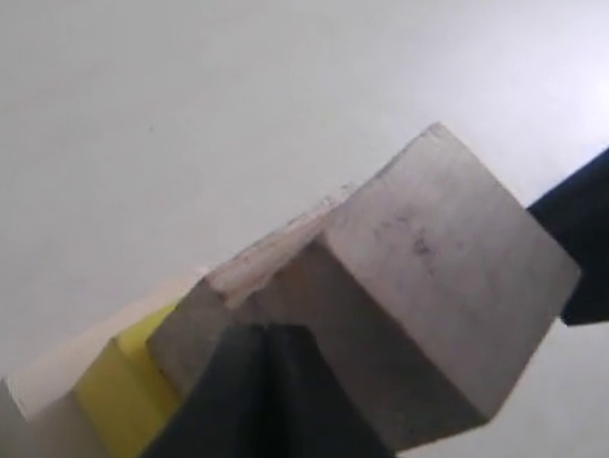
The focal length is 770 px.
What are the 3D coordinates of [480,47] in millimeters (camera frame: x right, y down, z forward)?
(120, -125, 529)

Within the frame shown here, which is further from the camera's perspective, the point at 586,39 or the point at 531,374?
the point at 586,39

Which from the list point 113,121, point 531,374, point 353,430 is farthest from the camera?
point 531,374

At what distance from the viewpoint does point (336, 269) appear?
0.129m

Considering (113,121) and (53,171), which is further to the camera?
(113,121)

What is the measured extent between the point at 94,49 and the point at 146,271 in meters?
0.125

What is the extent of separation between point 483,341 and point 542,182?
0.390 meters

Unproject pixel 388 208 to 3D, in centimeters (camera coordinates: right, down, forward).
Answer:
(1.4, -0.4, 13.4)

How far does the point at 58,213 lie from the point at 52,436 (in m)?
0.138

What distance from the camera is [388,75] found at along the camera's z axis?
1.574 feet

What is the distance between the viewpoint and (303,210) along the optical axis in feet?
1.350

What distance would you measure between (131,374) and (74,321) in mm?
150

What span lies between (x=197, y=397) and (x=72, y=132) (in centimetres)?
30.3

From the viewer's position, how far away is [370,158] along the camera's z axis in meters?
0.446

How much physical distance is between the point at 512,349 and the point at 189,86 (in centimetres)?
31.1

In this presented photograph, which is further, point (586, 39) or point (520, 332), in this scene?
point (586, 39)

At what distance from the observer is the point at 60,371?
9.69 inches

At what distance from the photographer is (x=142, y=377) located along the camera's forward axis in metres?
0.195

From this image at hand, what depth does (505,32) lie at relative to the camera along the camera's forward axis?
54.7 centimetres

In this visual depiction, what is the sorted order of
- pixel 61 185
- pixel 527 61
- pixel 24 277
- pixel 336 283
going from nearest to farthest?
pixel 336 283
pixel 24 277
pixel 61 185
pixel 527 61

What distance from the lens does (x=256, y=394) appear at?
0.095 metres

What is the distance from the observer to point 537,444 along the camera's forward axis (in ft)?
1.365

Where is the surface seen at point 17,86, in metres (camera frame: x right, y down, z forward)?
(-0.140, -0.070, 0.368)
